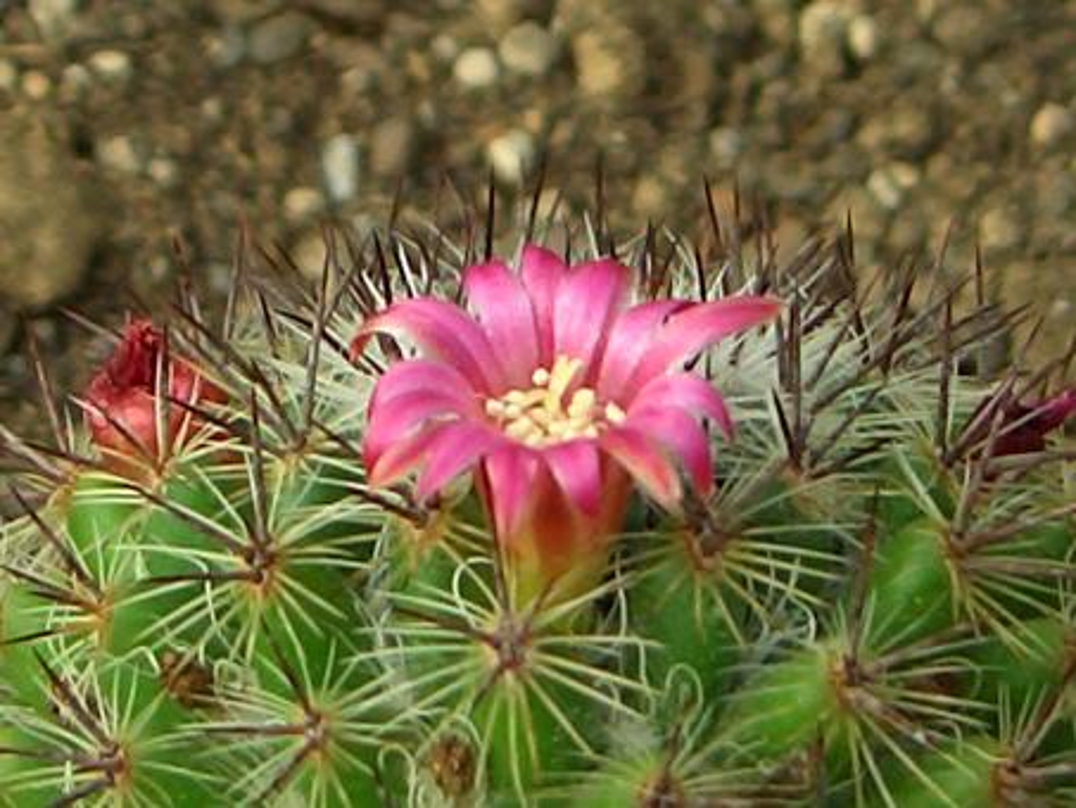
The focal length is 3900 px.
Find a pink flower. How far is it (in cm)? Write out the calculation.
Location: (549, 402)
Edge pixels: (369, 421), (773, 317)
Apparent size = √((773 - 369)² + (421 - 317)²) = 417 px
Real size ≈ 2.0 cm
Depth = focal length × real size / apparent size = 3900 × 2.0 / 417 = 18.7 cm
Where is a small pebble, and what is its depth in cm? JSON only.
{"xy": [340, 167], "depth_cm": 33.9}
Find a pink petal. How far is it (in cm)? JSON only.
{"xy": [440, 338], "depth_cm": 18.5}
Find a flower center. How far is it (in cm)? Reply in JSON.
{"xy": [552, 407], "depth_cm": 18.3}
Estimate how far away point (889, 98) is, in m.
0.35
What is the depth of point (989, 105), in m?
0.35
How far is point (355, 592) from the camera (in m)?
0.19
